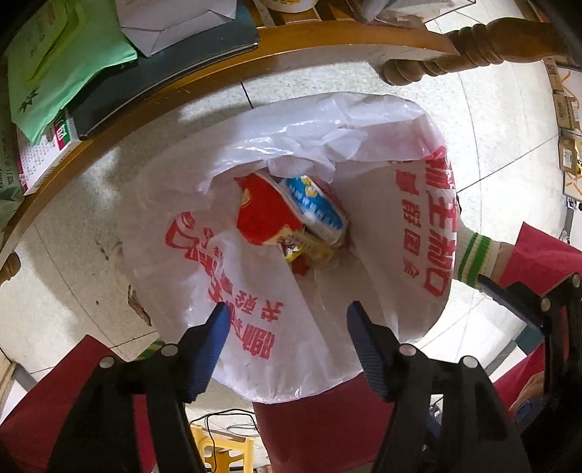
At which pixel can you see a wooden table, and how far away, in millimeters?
(223, 75), 135 millimeters

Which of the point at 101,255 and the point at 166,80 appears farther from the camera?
the point at 101,255

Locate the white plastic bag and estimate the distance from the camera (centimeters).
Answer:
[253,295], 25.7 centimeters

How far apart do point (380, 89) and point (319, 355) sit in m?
0.407

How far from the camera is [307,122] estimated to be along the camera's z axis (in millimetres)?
93

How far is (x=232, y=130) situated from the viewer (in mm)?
88

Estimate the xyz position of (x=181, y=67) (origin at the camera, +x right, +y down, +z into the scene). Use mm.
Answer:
(-71, -113, 107)

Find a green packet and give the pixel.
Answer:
[66, 60]

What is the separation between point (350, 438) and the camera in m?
0.190

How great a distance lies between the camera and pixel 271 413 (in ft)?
0.813

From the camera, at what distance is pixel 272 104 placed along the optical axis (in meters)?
0.091

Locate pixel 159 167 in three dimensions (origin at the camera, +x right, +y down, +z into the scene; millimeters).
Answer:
(-59, -32, 87)

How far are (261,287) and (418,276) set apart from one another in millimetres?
179

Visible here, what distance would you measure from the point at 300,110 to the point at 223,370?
0.599 ft

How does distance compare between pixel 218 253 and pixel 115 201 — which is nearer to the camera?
pixel 218 253

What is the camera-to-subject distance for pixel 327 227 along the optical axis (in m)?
0.303

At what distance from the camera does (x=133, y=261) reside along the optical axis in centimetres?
10.7

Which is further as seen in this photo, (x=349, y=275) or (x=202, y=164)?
(x=349, y=275)

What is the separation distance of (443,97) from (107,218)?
2.223 feet

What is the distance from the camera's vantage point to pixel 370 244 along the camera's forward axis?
0.290 m
